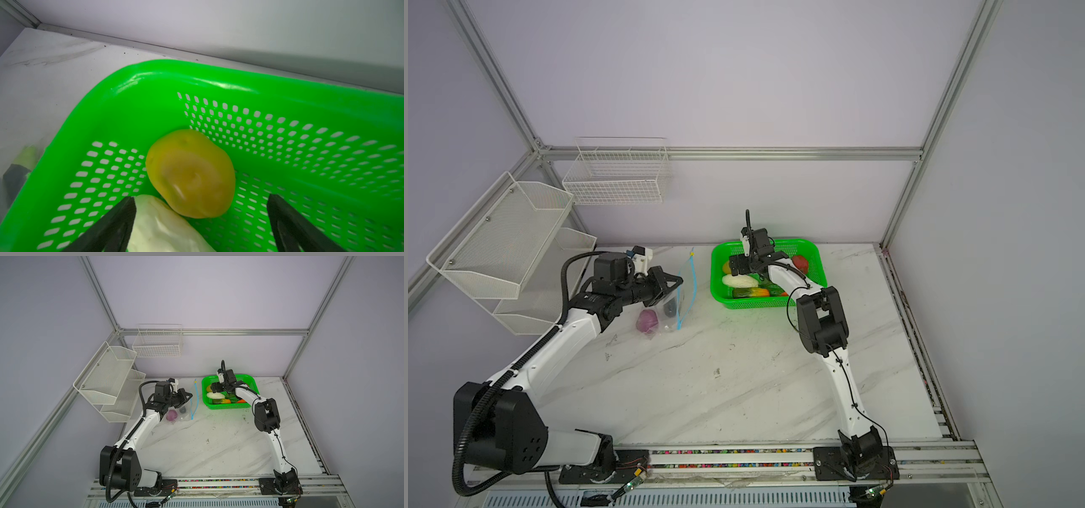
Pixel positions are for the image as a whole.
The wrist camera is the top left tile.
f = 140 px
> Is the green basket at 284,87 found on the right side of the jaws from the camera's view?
Yes
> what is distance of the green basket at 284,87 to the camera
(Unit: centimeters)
7.9 cm
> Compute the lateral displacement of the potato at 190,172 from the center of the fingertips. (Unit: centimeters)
0.6 cm left
